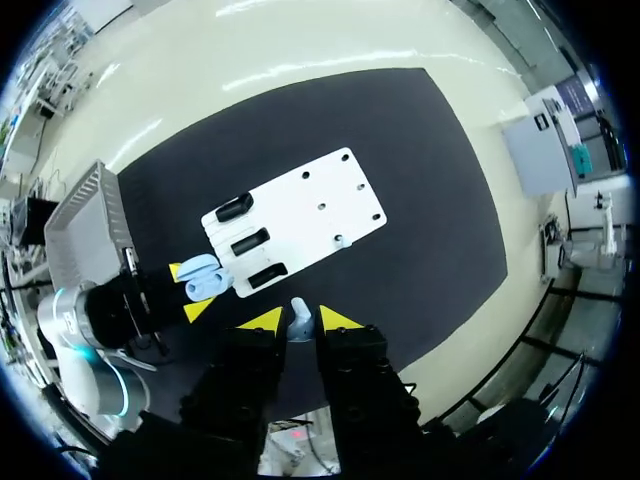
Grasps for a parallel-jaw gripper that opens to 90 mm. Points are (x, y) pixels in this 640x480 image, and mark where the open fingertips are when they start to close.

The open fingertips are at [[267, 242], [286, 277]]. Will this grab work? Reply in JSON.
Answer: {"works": false, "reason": "finger_hits_object"}

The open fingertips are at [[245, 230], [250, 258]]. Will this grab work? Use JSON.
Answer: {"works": false, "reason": "blocked"}

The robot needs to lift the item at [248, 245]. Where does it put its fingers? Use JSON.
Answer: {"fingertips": [[258, 216], [274, 253]]}

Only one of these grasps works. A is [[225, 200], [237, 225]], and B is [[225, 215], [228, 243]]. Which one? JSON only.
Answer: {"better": "A", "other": "finger_hits_object"}

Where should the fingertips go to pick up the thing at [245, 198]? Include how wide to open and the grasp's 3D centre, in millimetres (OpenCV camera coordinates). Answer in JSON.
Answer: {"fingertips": [[232, 197], [242, 222]], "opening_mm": 47, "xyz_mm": [-117, -40, 337]}

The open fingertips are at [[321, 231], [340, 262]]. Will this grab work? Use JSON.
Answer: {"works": false, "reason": "slips"}

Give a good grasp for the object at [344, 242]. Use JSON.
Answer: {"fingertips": [[331, 245], [349, 235]]}

